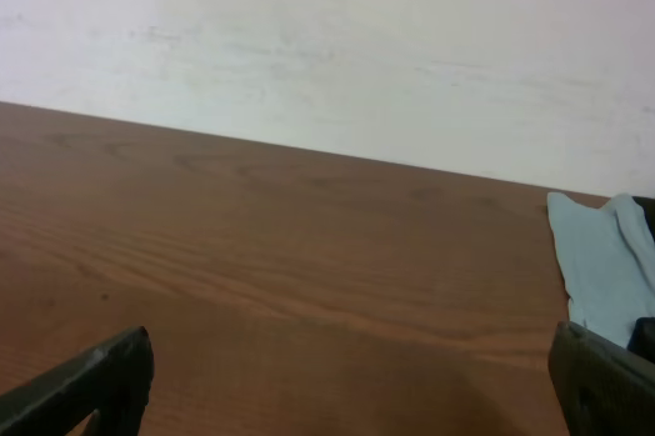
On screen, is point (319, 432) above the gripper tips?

No.

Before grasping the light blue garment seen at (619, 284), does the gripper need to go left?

No.

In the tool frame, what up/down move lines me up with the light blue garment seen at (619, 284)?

The up/down offset of the light blue garment seen at (619, 284) from the tool axis, in the tool frame, is 6.5 in down.

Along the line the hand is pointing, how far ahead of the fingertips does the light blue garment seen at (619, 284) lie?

Moving straight along its axis, the tool tip reaches the level of the light blue garment seen at (619, 284) after 10.4 in.

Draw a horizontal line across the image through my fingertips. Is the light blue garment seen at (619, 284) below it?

No.

